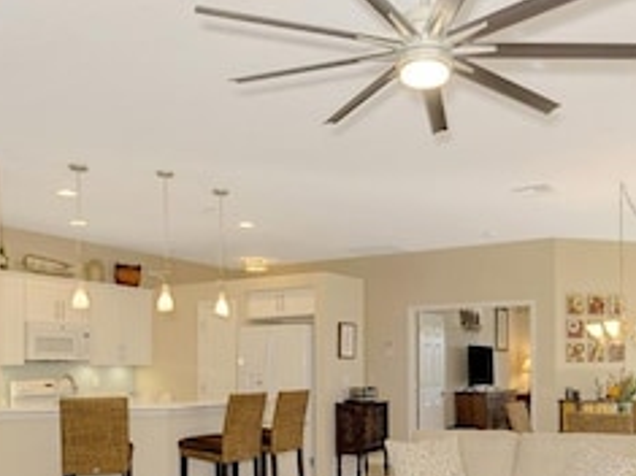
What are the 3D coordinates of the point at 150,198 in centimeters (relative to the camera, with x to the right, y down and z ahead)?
(-137, -27, 590)

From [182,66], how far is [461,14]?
133cm

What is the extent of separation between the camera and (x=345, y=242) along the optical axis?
25.1ft

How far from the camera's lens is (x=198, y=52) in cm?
332

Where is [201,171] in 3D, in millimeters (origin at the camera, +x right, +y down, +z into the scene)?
(-819, -425, 5123)

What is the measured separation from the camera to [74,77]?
361 centimetres

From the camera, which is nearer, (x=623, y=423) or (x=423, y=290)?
(x=623, y=423)

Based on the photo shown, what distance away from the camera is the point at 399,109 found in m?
3.97

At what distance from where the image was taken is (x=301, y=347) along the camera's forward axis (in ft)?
24.7

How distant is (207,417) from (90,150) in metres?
2.26

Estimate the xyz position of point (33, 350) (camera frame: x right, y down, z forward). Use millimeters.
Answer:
(-2736, 1138, 6694)

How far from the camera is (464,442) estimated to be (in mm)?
3967

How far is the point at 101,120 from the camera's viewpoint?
164 inches

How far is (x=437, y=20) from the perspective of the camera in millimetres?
2324

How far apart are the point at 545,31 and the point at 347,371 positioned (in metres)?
5.34

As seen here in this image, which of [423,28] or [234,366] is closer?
[423,28]

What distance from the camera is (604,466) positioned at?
3293 millimetres

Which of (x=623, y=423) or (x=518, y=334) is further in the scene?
(x=518, y=334)

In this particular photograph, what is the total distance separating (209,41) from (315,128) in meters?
1.15

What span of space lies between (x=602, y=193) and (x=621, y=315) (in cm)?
227

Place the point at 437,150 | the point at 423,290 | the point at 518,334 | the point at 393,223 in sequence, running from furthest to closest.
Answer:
the point at 518,334 → the point at 423,290 → the point at 393,223 → the point at 437,150

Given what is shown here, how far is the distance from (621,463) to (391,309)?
4853mm

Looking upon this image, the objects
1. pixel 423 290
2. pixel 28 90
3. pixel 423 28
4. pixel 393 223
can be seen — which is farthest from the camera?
pixel 423 290
